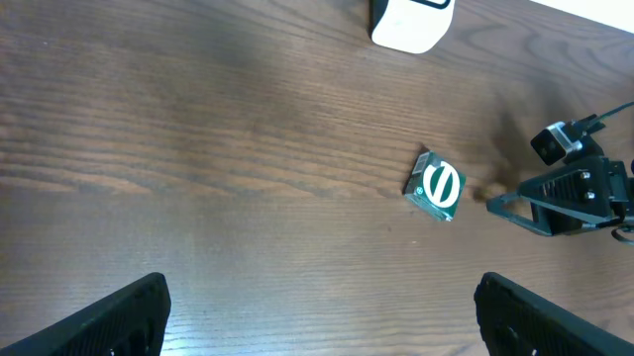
**Question:** Along the line the hand is pointing, how far ahead of the fingertips does the small green box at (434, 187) lie?
A) 123 mm
B) 261 mm
**Answer:** B

**Question:** For the next grasp on the small green box, shift left or shift right?
A) left
B) right
**Answer:** B

